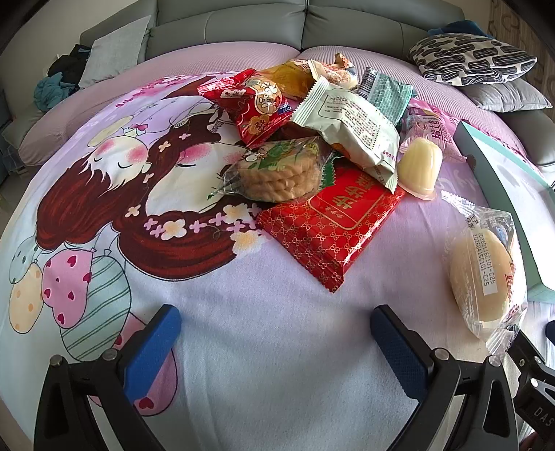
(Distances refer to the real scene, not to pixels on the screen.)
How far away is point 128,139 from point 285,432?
0.274m

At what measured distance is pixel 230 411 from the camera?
0.236 ft

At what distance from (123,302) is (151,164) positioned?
0.124 metres

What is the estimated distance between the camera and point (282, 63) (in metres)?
0.495

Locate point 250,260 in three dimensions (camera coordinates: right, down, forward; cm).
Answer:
(-1.4, 1.9, 11.8)

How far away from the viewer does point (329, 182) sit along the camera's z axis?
5.50 inches

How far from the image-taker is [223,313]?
0.100 m

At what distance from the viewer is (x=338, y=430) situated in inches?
2.57

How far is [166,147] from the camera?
183 mm

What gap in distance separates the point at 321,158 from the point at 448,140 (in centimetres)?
14.0

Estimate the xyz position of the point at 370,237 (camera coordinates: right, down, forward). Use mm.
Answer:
(54, 6, 121)

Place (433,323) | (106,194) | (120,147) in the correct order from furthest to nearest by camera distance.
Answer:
(120,147)
(106,194)
(433,323)

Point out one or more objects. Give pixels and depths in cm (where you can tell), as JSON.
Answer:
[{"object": "grey sofa", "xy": [232, 26]}, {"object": "jelly cup", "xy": [419, 166], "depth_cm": 13.5}, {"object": "flat red packet", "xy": [330, 226], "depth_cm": 12.0}, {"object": "red bag", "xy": [255, 106], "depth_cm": 16.8}, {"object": "pale green packet", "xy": [352, 127], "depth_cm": 12.9}]

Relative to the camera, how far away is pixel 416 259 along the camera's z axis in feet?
0.386

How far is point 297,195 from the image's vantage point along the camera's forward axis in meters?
0.125

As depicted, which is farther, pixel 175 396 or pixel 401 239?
pixel 401 239

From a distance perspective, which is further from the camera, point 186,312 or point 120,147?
point 120,147

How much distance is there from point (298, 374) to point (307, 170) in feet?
0.347
